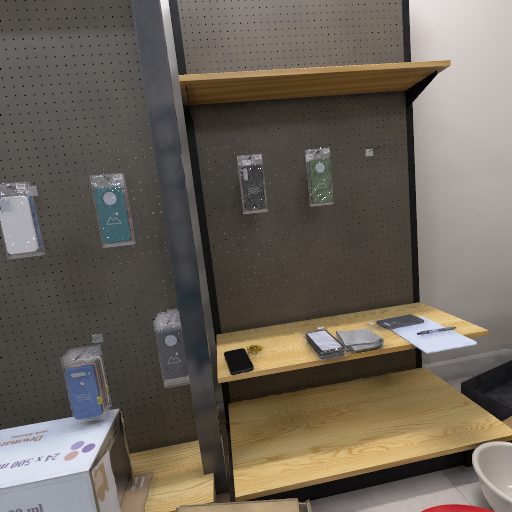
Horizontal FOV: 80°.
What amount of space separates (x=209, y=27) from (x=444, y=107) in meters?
1.024

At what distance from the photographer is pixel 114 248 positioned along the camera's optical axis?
38.16 inches

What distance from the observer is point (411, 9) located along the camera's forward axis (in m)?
1.248

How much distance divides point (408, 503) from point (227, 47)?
63.46 inches

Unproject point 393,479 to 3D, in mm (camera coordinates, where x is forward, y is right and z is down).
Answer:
(985, 445, 723)

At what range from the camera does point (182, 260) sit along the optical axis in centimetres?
84.8

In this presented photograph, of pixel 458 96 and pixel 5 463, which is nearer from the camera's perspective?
pixel 5 463

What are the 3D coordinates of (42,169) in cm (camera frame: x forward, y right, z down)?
(91.3, -64.0, -25.9)

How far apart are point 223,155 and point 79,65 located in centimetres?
50.5

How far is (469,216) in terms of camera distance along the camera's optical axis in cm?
140.2

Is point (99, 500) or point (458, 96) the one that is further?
point (458, 96)

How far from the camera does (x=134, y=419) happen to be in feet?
3.441

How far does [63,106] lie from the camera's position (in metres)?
0.899

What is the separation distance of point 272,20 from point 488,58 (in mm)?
967

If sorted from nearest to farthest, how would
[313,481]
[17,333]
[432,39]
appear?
1. [313,481]
2. [17,333]
3. [432,39]

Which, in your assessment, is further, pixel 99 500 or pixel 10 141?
pixel 10 141

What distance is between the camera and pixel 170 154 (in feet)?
2.654

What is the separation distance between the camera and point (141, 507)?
0.849 meters

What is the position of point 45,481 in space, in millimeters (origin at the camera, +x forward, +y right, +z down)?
(700, -484, 518)

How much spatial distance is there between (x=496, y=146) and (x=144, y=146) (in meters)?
1.504

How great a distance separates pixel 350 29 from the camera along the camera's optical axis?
45.64 inches

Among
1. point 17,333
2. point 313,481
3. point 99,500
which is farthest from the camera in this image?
point 17,333

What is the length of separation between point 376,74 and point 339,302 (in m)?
0.854
